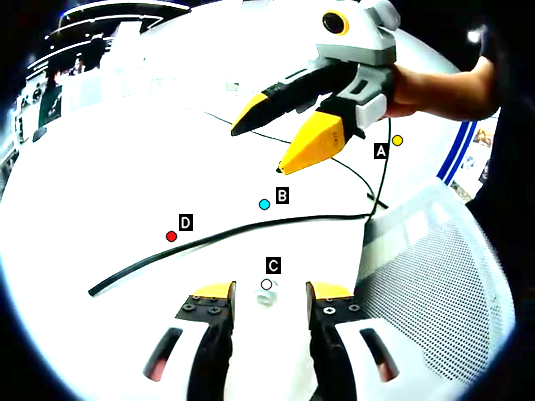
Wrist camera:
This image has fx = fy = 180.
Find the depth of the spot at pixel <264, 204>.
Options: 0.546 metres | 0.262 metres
0.262 metres
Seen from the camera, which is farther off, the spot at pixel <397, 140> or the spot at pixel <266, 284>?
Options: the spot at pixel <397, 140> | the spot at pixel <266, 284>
the spot at pixel <397, 140>
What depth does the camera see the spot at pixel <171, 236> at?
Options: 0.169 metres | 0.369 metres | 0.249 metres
0.169 metres
